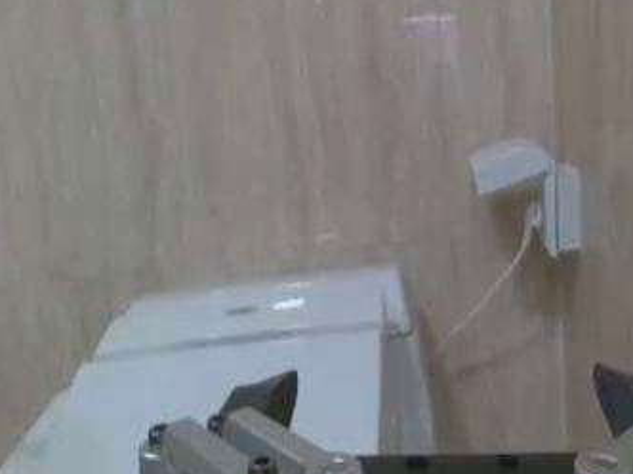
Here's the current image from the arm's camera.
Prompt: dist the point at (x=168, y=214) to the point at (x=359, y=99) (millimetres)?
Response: Roughly 356mm

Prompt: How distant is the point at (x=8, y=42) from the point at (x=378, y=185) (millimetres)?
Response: Roughly 640mm

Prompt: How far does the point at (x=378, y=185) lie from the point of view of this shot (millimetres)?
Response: Roughly 1053mm

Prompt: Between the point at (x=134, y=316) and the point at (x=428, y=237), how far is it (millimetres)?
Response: Roughly 467mm

